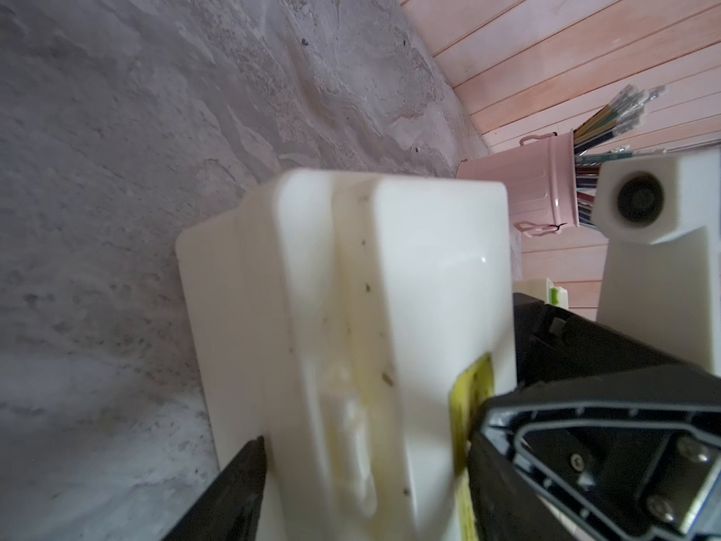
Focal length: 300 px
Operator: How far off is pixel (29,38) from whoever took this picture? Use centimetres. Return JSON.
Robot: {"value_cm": 8.7}
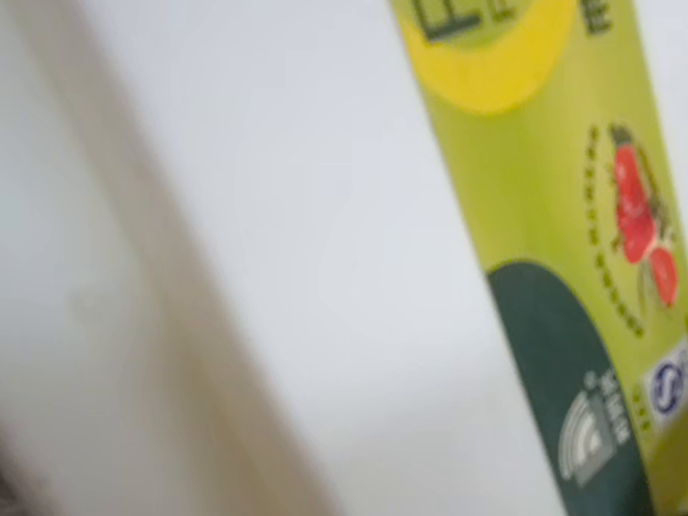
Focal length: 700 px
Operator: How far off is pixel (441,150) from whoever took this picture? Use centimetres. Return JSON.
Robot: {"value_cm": 6.2}
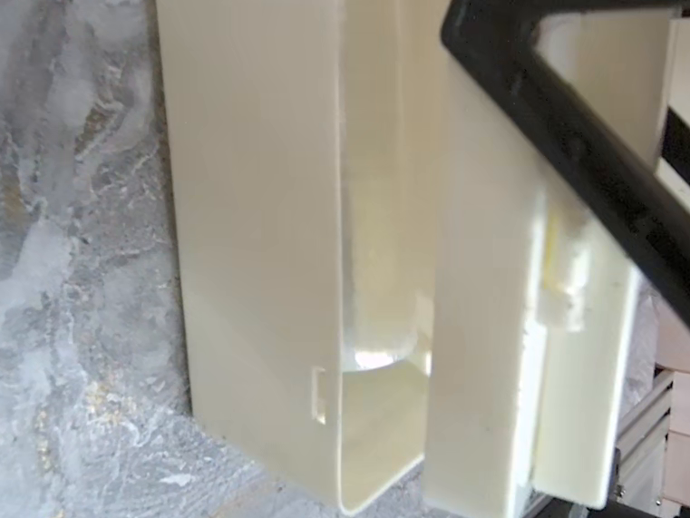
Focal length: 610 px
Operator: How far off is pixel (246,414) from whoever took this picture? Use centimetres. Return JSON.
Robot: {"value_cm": 17.4}
